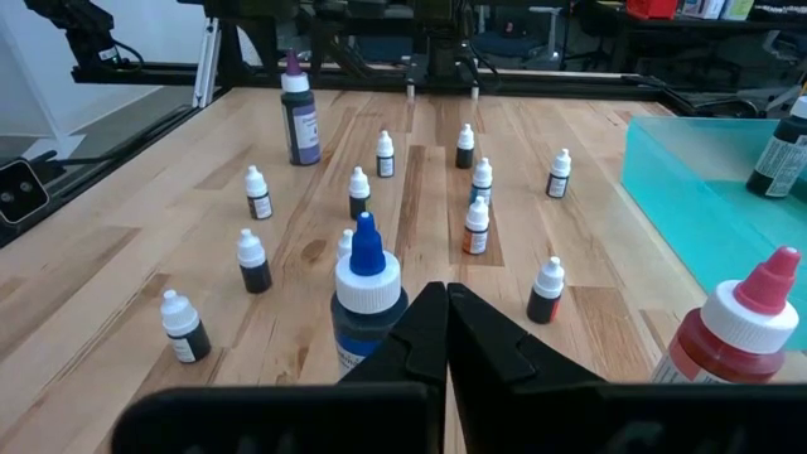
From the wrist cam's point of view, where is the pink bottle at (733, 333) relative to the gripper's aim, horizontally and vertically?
Right: 11.2 centimetres, down: 3.6 centimetres.
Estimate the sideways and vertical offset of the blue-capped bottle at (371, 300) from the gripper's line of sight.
Left: 2.7 centimetres, down: 3.0 centimetres.
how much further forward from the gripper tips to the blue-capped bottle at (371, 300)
5.0 centimetres.
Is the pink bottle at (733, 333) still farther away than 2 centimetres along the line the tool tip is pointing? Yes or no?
Yes.
